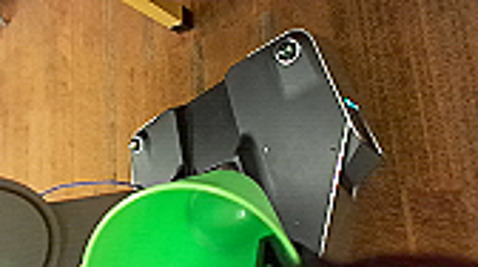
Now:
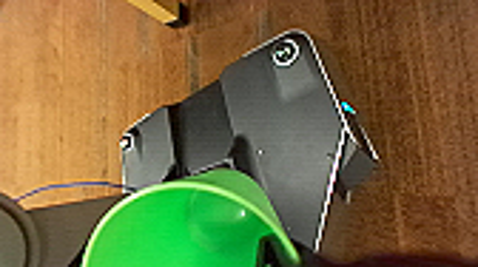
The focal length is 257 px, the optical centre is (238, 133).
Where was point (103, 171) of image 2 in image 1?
[114, 174]
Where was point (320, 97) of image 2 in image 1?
[322, 95]
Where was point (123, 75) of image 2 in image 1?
[131, 80]
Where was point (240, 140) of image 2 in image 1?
[245, 139]
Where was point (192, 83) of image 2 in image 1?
[197, 86]
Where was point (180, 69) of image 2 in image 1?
[186, 72]
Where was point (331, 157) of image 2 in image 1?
[335, 152]
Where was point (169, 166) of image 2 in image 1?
[177, 166]
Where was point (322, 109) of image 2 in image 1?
[325, 105]
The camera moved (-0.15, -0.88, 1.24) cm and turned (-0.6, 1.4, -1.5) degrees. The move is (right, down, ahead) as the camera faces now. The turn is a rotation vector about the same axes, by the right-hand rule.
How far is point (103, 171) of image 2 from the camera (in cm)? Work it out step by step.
Same point in image 1: (114, 174)
Lens distortion: small
Without the rotation = (114, 174) rotated by (0.6, -1.4, 1.5) degrees = (105, 168)
Shift in y = 168 − 171 = -3 px, too small to triangulate
Depth ≈ 129.6 cm
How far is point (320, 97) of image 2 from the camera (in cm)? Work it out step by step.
Same point in image 1: (322, 95)
Lens distortion: small
Without the rotation = (322, 95) rotated by (0.6, -1.4, 1.5) degrees = (316, 95)
Shift in x = 316 − 320 = -4 px, too small to triangulate
Depth ≈ 47.5 cm
